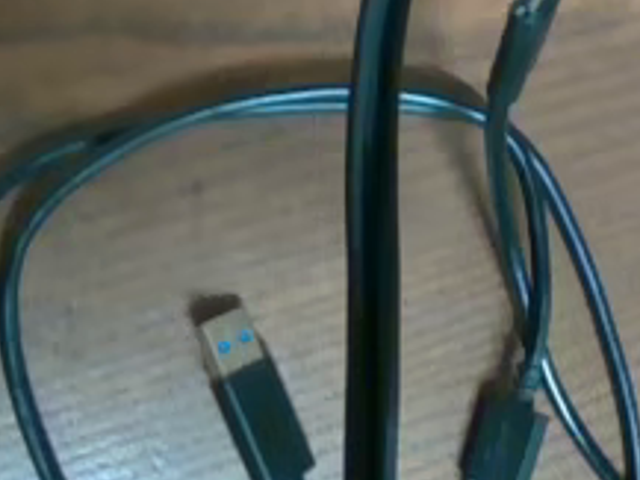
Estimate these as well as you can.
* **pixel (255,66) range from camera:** 0.218 m
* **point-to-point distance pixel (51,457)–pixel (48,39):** 0.088 m
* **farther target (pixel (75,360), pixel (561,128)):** Pixel (561,128)
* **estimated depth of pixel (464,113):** 0.229 m
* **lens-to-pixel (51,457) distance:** 0.202 m
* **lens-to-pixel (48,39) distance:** 0.207 m
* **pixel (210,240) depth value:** 0.214 m
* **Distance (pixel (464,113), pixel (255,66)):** 0.051 m
